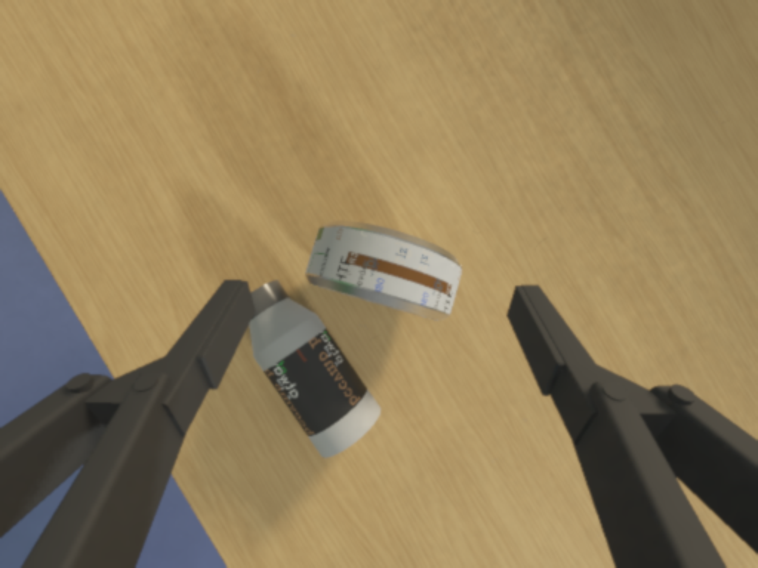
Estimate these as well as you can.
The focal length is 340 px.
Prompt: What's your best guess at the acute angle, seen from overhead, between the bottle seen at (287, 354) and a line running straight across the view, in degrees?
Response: 56

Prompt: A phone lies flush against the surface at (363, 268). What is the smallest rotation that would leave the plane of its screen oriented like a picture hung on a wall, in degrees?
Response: 73

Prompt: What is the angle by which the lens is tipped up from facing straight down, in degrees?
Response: 5

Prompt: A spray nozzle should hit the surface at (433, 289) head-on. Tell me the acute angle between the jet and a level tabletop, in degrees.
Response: 57

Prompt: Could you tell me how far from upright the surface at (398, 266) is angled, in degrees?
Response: 86

